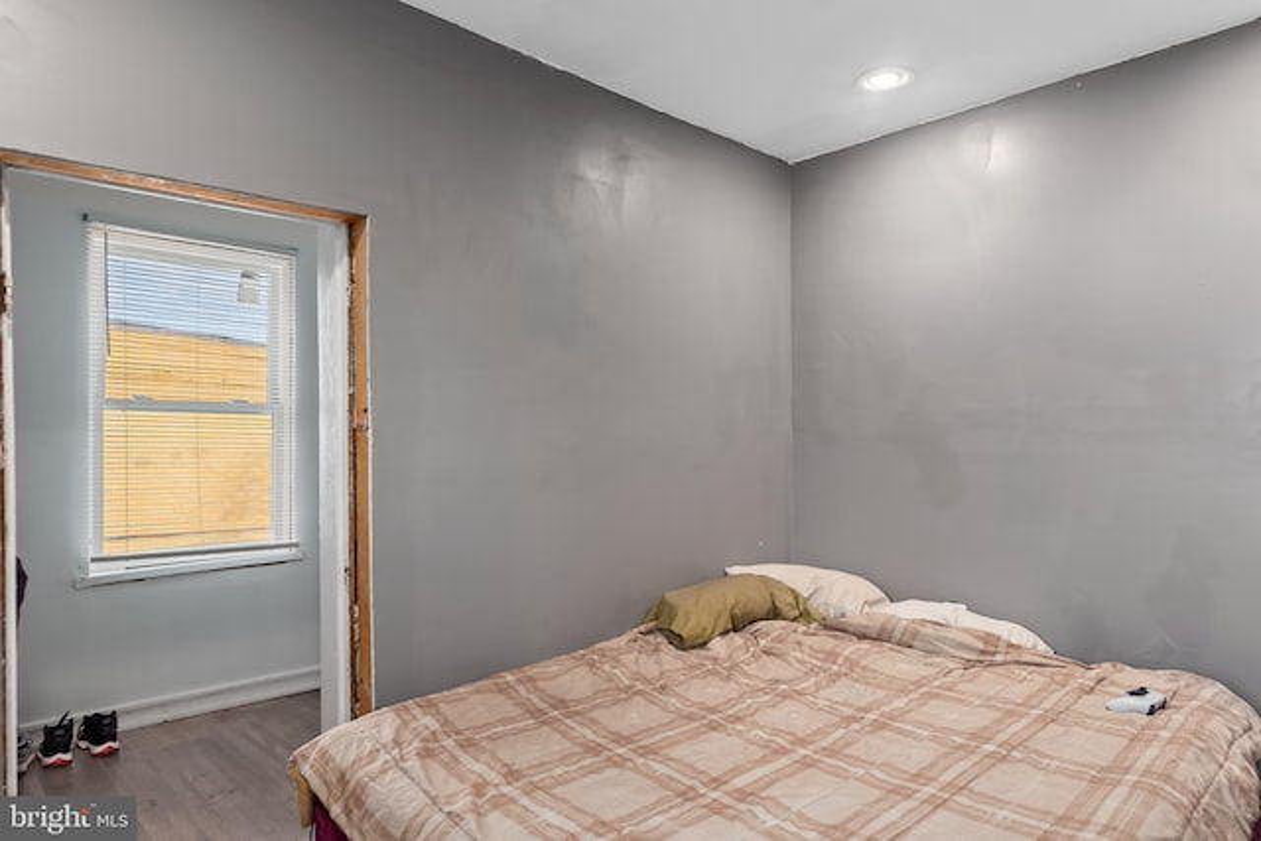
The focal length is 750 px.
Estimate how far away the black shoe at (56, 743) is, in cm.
312.3
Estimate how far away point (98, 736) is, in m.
3.254
